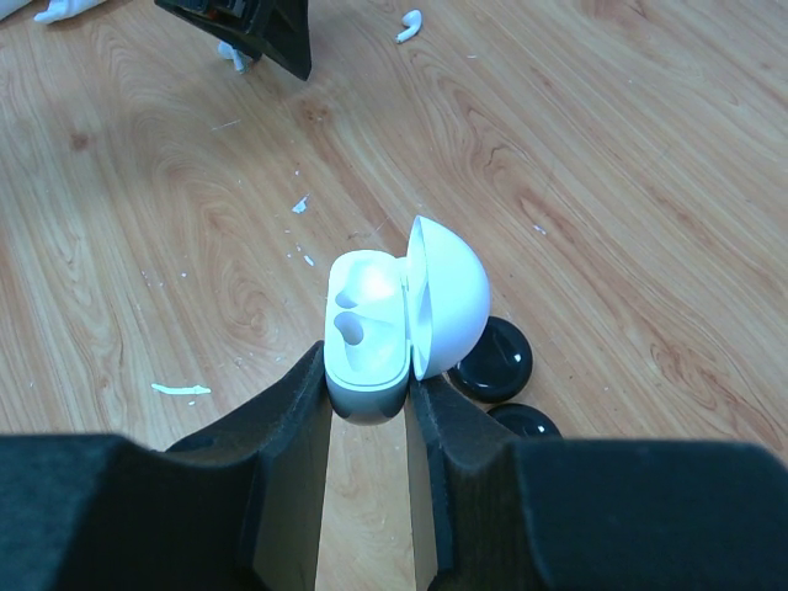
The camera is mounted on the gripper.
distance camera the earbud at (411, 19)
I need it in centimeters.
38.9 centimeters
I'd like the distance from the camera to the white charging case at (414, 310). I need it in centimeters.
11.8 centimeters
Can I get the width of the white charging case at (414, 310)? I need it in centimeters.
4.5 centimeters
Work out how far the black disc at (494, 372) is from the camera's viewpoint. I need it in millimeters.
255 millimeters
